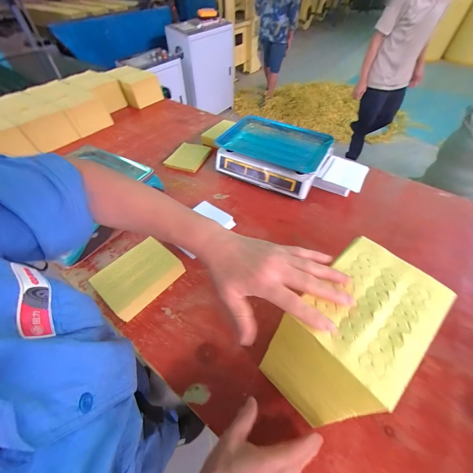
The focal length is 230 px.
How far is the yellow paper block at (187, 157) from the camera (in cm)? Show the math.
Endpoints: (163, 163), (211, 148)
Actual span ≈ 19.0 cm
Apparent span = √((211 − 163)² + (163 − 148)²) = 50 px
Depth = focal length × actual span ÷ apparent span = 230 × 19.0 ÷ 50 = 87.4 cm
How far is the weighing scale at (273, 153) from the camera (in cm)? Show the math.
Endpoints: (216, 138), (318, 171)
Actual span ≈ 38.0 cm
Apparent span = √((318 − 216)² + (171 − 138)²) = 107 px
Depth = focal length × actual span ÷ apparent span = 230 × 38.0 ÷ 107 = 81.7 cm
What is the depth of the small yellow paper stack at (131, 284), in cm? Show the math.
Endpoints: (105, 303), (168, 249)
Actual span ≈ 18.6 cm
Apparent span = √((168 − 105)² + (303 − 249)²) = 83 px
Depth = focal length × actual span ÷ apparent span = 230 × 18.6 ÷ 83 = 51.5 cm
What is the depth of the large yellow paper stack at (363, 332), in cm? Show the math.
Endpoints: (407, 261), (308, 424)
Actual span ≈ 27.0 cm
Apparent span = √((407 − 308)² + (424 − 261)²) = 191 px
Depth = focal length × actual span ÷ apparent span = 230 × 27.0 ÷ 191 = 32.5 cm
